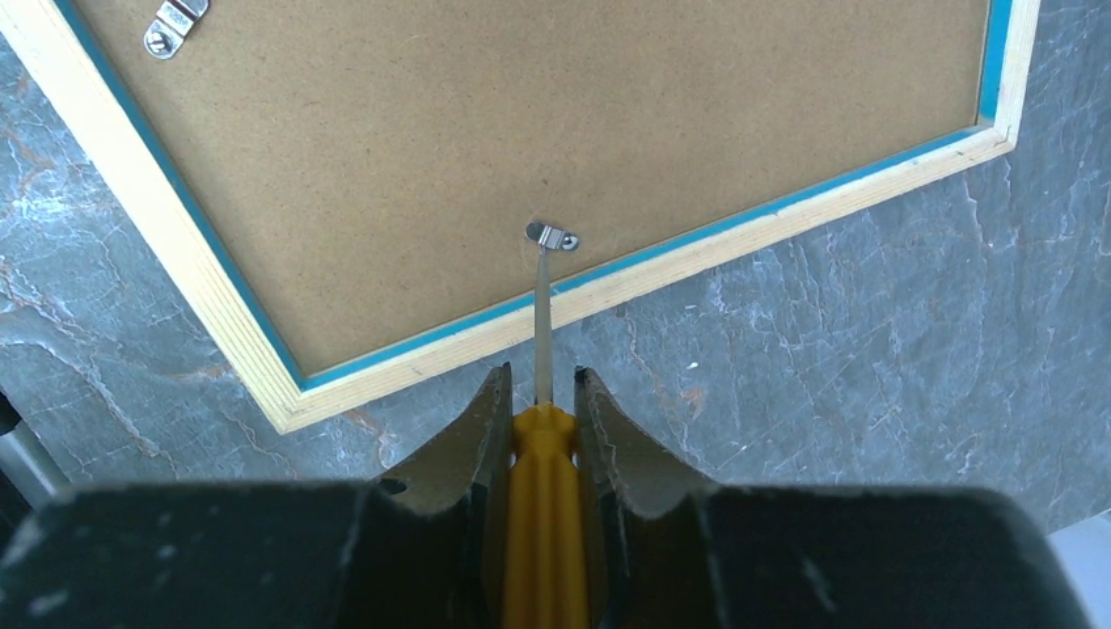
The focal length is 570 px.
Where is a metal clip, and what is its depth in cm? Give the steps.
Location: (549, 236)
Opposite edges: (527, 229), (576, 247)
Apparent size = √((576 - 527)² + (247 - 229)²) = 52 px
Physical size ≈ 2.1 cm
Depth = focal length × physical size / apparent size = 570 × 2.1 / 52 = 23.0 cm
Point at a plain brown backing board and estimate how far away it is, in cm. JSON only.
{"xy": [380, 130], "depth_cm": 18.6}
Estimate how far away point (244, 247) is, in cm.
19.0
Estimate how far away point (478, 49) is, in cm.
18.5
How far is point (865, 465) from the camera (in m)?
0.361
